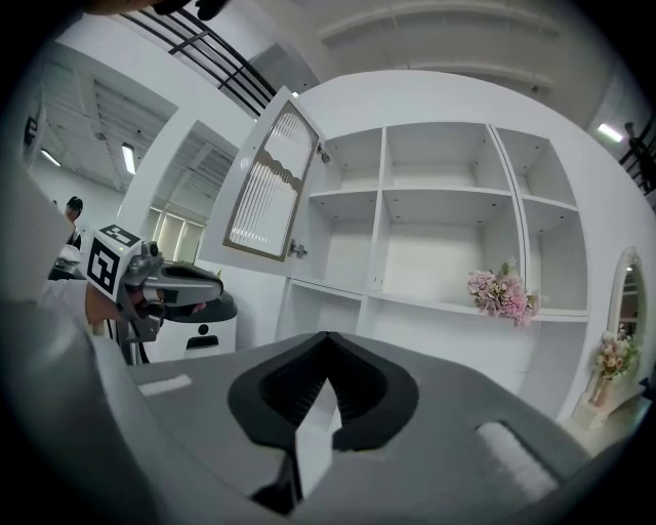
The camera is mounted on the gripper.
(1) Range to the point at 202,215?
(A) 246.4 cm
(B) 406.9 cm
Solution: B
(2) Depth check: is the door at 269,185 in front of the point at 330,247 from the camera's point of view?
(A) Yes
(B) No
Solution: A
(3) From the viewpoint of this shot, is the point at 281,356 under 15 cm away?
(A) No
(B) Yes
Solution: B
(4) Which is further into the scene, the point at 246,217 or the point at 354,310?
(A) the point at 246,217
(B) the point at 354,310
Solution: B
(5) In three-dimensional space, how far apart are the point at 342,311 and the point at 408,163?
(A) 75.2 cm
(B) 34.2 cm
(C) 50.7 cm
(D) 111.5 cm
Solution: A
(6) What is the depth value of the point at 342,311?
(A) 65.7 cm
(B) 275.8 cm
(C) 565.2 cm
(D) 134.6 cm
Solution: A
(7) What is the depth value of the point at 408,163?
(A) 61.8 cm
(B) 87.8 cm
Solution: A
